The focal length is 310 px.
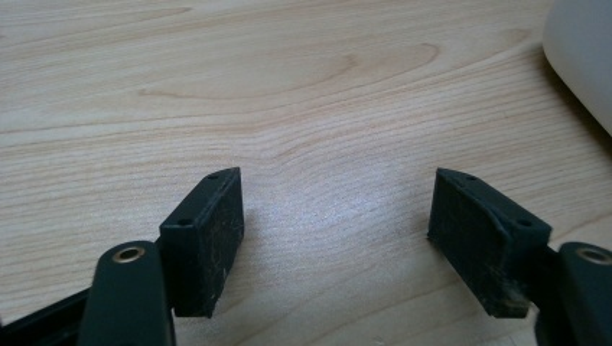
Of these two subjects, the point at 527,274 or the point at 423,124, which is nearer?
the point at 527,274

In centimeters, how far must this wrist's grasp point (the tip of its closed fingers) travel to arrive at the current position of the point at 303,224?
3.3

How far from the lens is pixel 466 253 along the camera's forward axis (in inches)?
3.37

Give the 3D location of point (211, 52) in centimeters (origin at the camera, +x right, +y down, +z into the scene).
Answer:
(-5.8, -7.4, 19.0)

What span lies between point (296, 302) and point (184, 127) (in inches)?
4.10

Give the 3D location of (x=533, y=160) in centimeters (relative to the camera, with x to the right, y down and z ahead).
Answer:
(11.5, -0.6, 15.8)

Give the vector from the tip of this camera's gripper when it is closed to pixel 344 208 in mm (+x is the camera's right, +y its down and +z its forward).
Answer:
(8, 9, 32)

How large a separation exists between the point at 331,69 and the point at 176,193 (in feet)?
0.362

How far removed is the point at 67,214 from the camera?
14.1 cm

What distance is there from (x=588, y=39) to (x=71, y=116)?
0.857ft

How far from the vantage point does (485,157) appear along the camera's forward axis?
158mm

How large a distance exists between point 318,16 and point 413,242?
157 mm

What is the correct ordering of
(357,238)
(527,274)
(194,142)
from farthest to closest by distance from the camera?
(194,142), (357,238), (527,274)

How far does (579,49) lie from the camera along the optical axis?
0.494 ft

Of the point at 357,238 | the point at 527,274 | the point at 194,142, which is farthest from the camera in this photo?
the point at 194,142

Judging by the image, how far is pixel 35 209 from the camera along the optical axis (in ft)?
0.466

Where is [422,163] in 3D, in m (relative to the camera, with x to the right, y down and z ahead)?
(0.058, -0.005, 0.156)

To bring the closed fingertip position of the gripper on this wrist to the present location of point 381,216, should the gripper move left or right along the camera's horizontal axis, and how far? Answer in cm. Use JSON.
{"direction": "right", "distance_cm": 2.5}

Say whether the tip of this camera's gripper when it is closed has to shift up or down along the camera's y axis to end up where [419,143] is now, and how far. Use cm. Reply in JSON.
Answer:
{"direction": "up", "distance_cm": 2.3}

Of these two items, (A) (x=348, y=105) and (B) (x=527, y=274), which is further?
(A) (x=348, y=105)

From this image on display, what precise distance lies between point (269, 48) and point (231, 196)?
132 mm

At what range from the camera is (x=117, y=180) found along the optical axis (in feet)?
0.491

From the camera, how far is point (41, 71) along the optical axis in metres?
0.181

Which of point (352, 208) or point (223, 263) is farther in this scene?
point (352, 208)

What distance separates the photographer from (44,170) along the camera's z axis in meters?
0.151

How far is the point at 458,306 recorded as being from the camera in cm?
12.6
